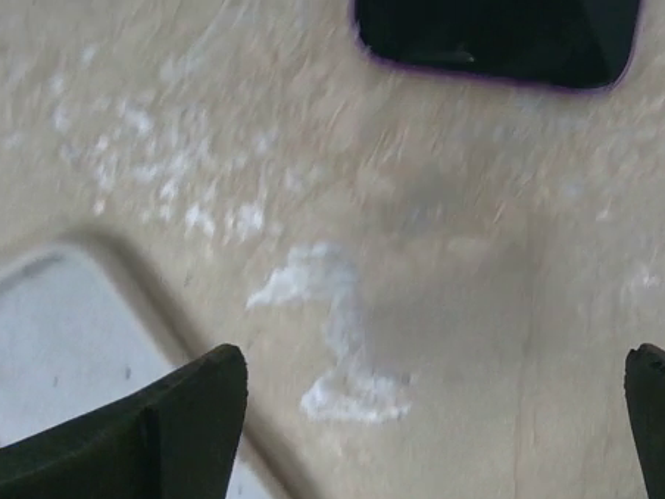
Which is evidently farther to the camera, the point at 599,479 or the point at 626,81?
the point at 599,479

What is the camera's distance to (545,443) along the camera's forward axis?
0.190 m

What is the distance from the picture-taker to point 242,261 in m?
0.190

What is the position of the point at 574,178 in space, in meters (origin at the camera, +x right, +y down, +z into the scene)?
(0.067, -0.020, 0.170)

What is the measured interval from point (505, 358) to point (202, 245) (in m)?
0.094

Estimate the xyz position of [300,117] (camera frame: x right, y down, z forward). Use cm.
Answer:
(-0.8, -3.5, 17.8)

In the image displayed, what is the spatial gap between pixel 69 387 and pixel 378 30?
14.0cm

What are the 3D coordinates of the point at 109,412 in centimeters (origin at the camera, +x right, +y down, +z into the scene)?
(-3.5, 2.6, 10.7)

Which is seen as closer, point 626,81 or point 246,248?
point 626,81

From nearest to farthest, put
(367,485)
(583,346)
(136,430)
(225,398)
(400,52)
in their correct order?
(136,430) < (225,398) < (400,52) < (583,346) < (367,485)

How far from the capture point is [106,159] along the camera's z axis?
0.621ft

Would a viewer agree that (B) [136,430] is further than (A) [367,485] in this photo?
No

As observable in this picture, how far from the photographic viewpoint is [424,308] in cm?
18.6

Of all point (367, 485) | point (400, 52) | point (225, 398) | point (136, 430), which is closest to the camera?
point (136, 430)

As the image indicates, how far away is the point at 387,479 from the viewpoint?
201 millimetres

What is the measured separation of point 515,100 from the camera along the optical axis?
16.8cm

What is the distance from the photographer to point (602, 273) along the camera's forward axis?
175 millimetres

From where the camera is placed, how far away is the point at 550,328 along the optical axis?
0.181m

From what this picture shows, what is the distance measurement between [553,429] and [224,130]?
0.131 metres

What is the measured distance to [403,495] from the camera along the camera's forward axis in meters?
0.201

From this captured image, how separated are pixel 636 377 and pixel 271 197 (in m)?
0.108

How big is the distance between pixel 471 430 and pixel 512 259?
56 millimetres
